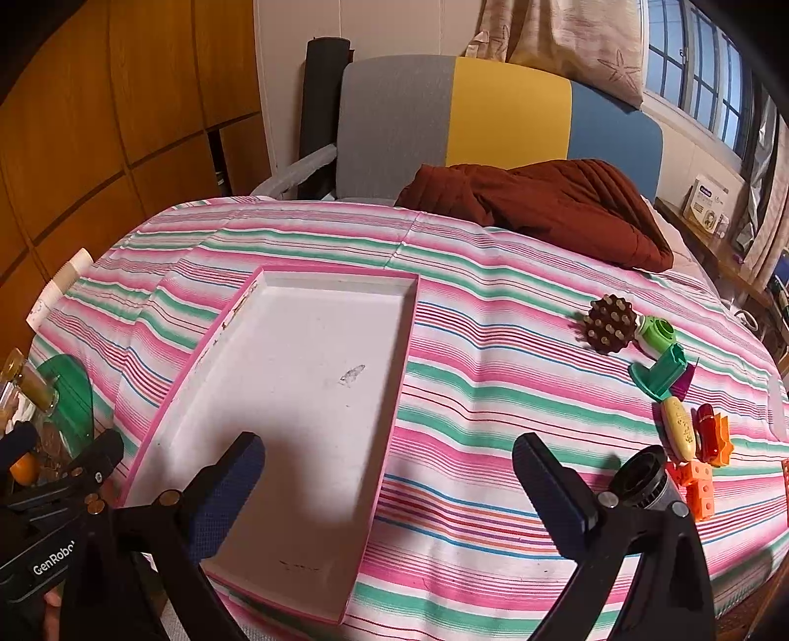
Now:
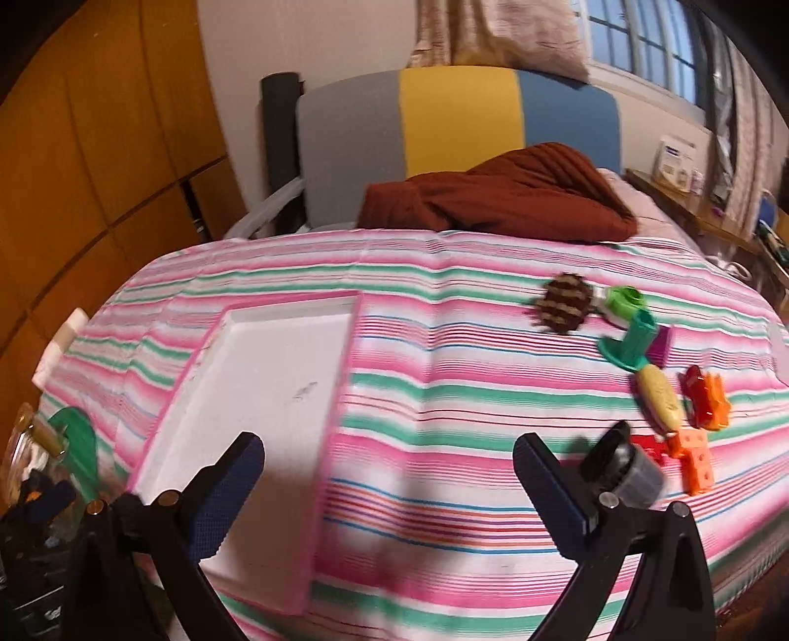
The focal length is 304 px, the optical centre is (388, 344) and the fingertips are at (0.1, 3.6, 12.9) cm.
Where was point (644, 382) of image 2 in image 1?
[668, 412]
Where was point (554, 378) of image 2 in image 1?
[593, 395]
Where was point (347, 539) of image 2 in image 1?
[394, 539]
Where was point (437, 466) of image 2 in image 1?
[489, 469]
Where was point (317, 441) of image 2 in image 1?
[368, 431]
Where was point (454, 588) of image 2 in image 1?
[498, 591]
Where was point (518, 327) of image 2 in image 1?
[563, 339]
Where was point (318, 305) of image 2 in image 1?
[366, 281]
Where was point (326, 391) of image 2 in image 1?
[377, 377]
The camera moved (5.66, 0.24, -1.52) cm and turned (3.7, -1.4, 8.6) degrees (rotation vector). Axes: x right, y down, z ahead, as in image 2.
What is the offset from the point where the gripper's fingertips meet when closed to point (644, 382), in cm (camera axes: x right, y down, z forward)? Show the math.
Same point in image 1: (668, 412)
Lens distortion: too large to triangulate
Depth by eye ≈ 20.7 cm
Right of the camera ≈ 24.1 cm
Down from the camera ≈ 3.6 cm
From the fingertips = (right, down, depth) − fingertips = (24.1, 3.6, 20.7) − (0.1, 3.6, 12.9) = (24.0, 0.0, 7.8) cm
Between the fingers? no
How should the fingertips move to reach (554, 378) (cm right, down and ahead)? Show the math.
Same point in image 1: (593, 395)
Lens distortion: too large to triangulate
Depth by eye ≈ 24.4 cm
Right of the camera ≈ 15.1 cm
Down from the camera ≈ 3.1 cm
From the fingertips = (right, down, depth) − fingertips = (15.1, 3.1, 24.4) − (0.1, 3.6, 12.9) = (15.0, -0.5, 11.5) cm
Between the fingers? no
